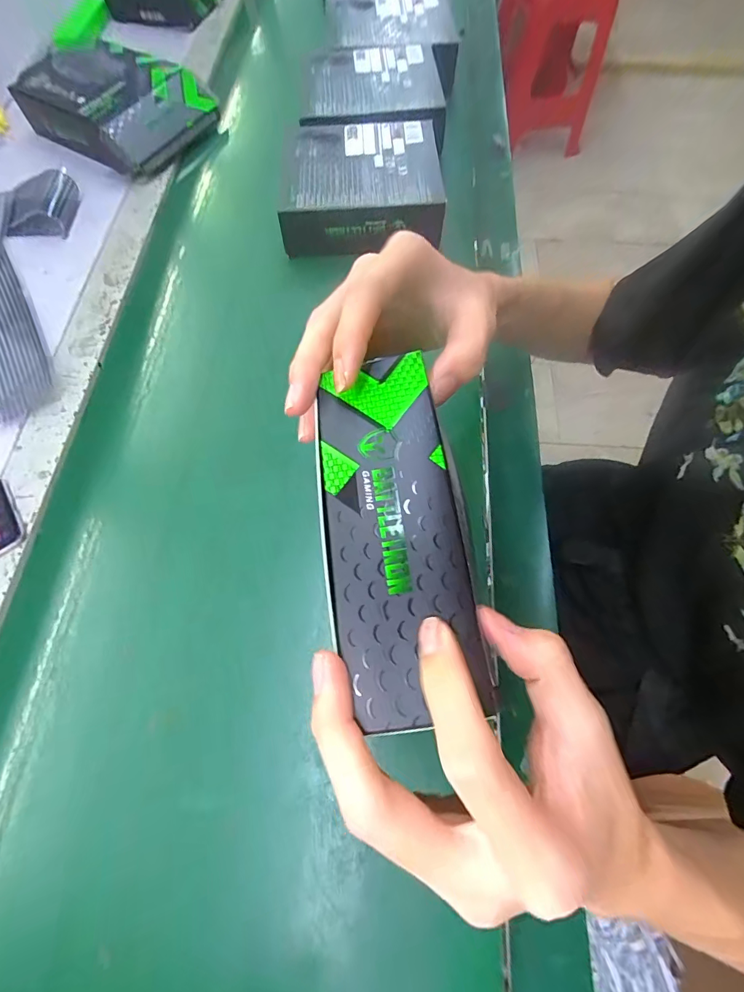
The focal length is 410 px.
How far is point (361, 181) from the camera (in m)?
0.467
